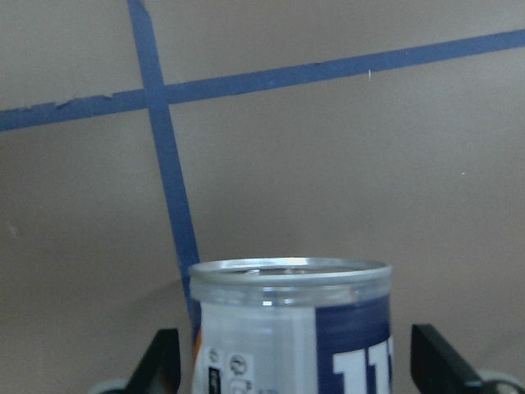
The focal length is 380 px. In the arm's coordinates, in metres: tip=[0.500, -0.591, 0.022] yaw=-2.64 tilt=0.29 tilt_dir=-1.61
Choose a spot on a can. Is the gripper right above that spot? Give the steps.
Can: pixel (291, 329)
Going straight down, the gripper lands at: (292, 335)
Gap right in the image ≈ -0.005 m
Gap up in the image ≈ 0.007 m
Image right, in the arm's axes = (cos(yaw), sin(yaw)) = (cos(-2.64), sin(-2.64)) = (-0.877, -0.481)
Image up, in the arm's axes = (-sin(yaw), cos(yaw)) = (0.481, -0.877)
Move = gap right × image right + gap up × image up = -0.005 × (-0.877, -0.481) + 0.007 × (0.481, -0.877) = (0.008, -0.004) m
Target = tip + move = (0.500, -0.591) + (0.008, -0.004) = (0.508, -0.595) m
Distance to move = √(0.008² + (-0.004)²) = 0.009 m
Lined up (within 0.02 m)? 0.009 < 0.02, so yes
